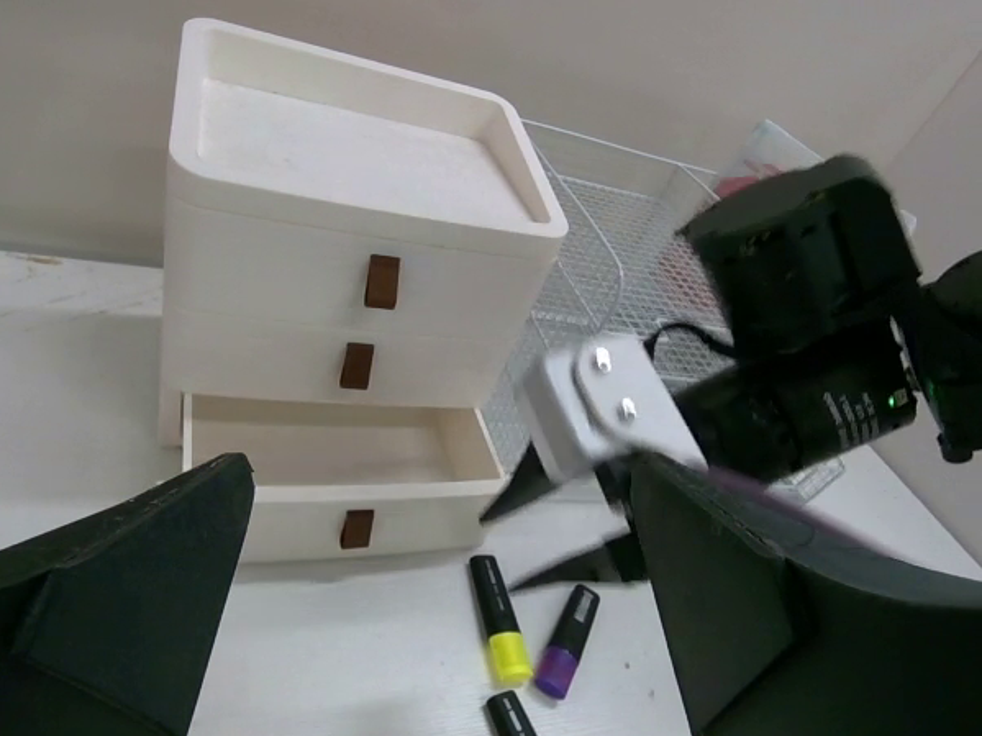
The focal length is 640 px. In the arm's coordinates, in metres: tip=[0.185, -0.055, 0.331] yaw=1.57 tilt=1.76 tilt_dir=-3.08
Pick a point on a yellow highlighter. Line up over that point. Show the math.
Yellow highlighter: pixel (500, 630)
Spot straight below the gripper: below the picture
Offset right in the picture ≈ 0.138 m
Offset up in the picture ≈ 0.155 m
Picture right, in the arm's axes = (cos(yaw), sin(yaw)) = (cos(1.57), sin(1.57)) = (0.001, 1.000)
Picture up, in the arm's axes = (-sin(yaw), cos(yaw)) = (-1.000, 0.001)
Move = offset right × picture right + offset up × picture up = 0.138 × (0.001, 1.000) + 0.155 × (-1.000, 0.001) = (-0.155, 0.138) m
Target = tip + move = (0.185, -0.055) + (-0.155, 0.138) = (0.030, 0.083) m
Length of the move = √((-0.155)² + 0.138²) = 0.208 m
Lined up already (within 0.02 m)? 0.208 ≥ 0.02, so no
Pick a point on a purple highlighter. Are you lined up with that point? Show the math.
Purple highlighter: pixel (564, 646)
Spot straight below the gripper: below the picture
Offset right in the picture ≈ 0.190 m
Offset up in the picture ≈ 0.150 m
Picture right, in the arm's axes = (cos(yaw), sin(yaw)) = (cos(1.57), sin(1.57)) = (0.001, 1.000)
Picture up, in the arm's axes = (-sin(yaw), cos(yaw)) = (-1.000, 0.001)
Move = offset right × picture right + offset up × picture up = 0.190 × (0.001, 1.000) + 0.150 × (-1.000, 0.001) = (-0.150, 0.190) m
Target = tip + move = (0.185, -0.055) + (-0.150, 0.190) = (0.035, 0.135) m
Length of the move = √((-0.150)² + 0.190²) = 0.242 m
Lined up (within 0.02 m)? 0.242 ≥ 0.02, so no
